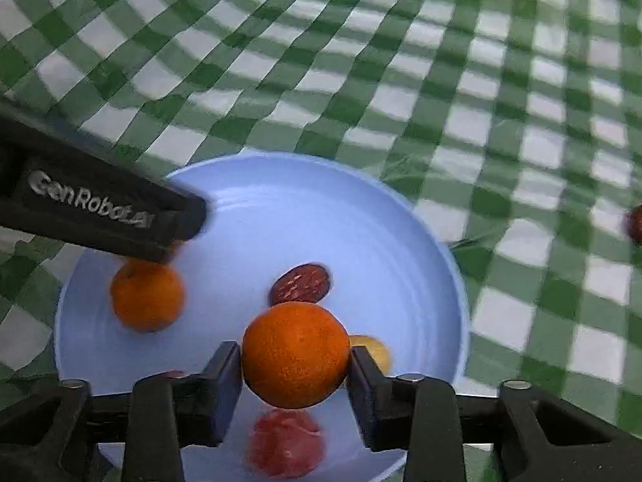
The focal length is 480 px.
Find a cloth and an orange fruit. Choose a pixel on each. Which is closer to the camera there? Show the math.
Cloth: at (546, 23), depth ≈ 41.2 cm
Orange fruit: at (293, 347), depth ≈ 13.1 cm
Comparison: 13.1 < 41.2
Closer: orange fruit
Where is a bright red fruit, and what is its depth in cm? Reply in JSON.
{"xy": [286, 442], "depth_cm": 17.9}
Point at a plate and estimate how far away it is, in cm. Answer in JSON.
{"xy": [283, 211], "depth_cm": 27.8}
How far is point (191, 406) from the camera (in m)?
0.096
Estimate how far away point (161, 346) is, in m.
0.229
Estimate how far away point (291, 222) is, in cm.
27.5
